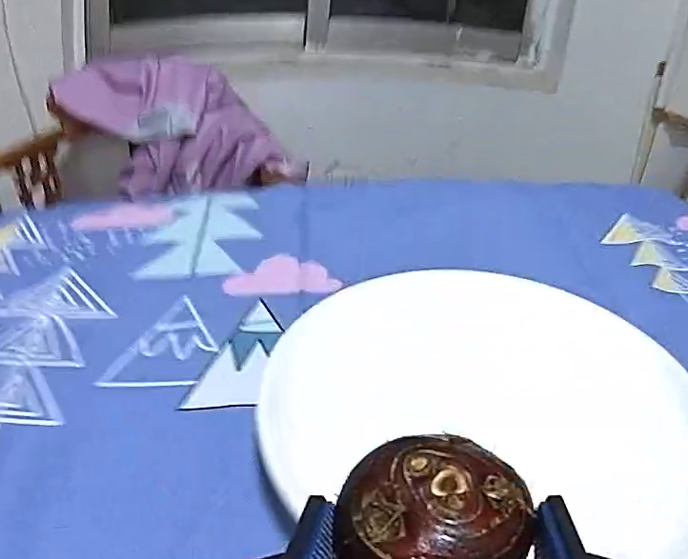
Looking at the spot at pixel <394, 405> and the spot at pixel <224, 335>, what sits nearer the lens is the spot at pixel <394, 405>.
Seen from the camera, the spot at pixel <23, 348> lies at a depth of 0.37 m.
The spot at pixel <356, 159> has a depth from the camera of 1.41 m.
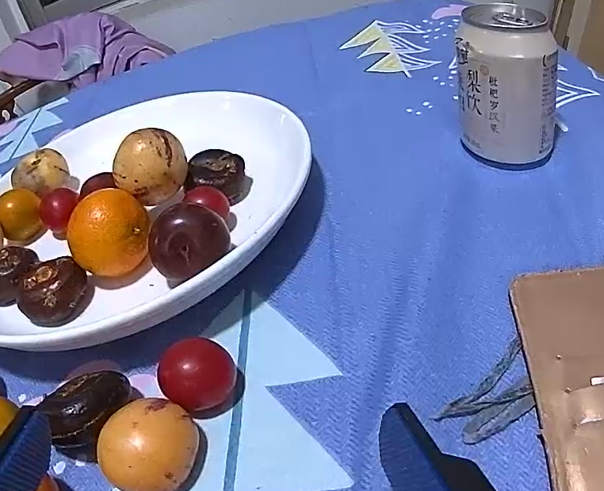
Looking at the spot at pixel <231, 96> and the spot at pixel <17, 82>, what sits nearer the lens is the spot at pixel <231, 96>.
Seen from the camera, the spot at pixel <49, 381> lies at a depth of 0.22 m.
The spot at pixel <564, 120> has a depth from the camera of 0.30 m.
